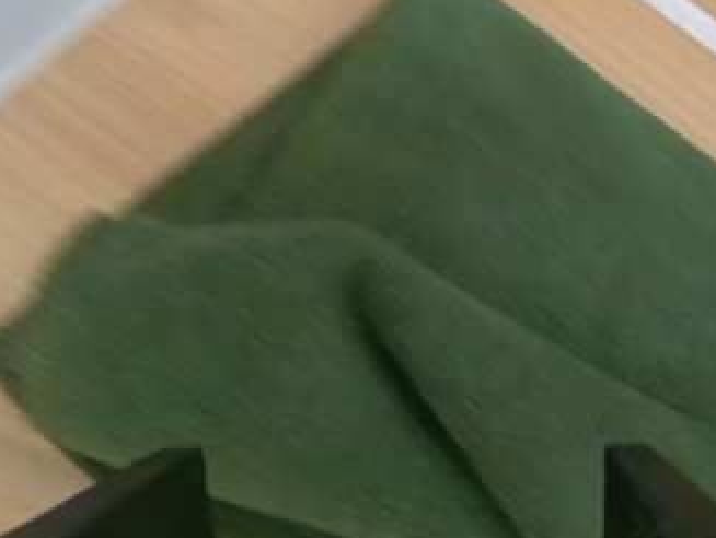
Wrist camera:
As far as I can tell, the spot at (149, 226) is 241 millimeters from the camera.
The spot at (699, 232) has a depth from the camera of 248 millimeters.
As the crow flies, the spot at (149, 226) to the spot at (55, 215) is 26 millimeters.
Looking through the camera, the spot at (366, 250) is about 230 millimeters away.
The scene depth at the spot at (158, 237) is 237 millimeters.
